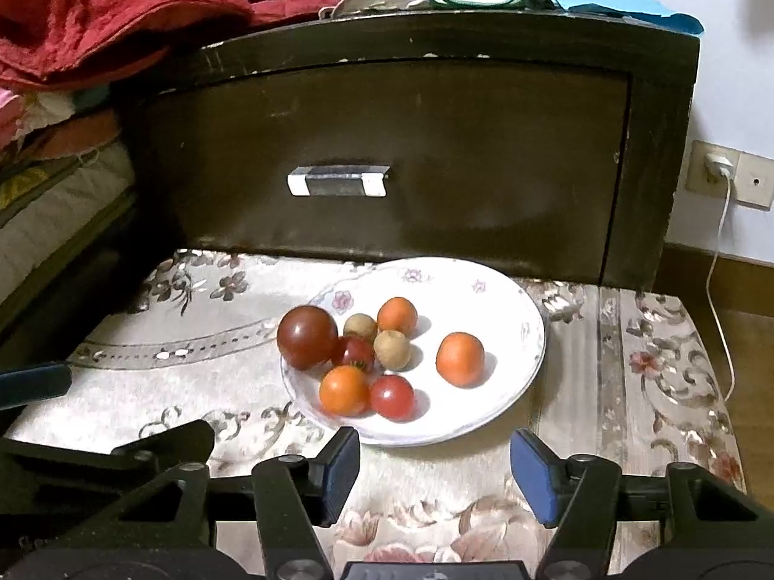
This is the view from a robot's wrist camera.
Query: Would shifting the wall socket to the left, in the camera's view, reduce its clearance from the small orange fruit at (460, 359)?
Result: yes
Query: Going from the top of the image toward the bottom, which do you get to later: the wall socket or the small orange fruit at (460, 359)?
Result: the small orange fruit
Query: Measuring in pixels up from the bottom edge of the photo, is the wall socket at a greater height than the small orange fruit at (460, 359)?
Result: yes
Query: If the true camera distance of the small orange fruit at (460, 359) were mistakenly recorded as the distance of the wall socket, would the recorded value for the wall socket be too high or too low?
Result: too low
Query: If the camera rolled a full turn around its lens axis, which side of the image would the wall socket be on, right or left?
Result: right
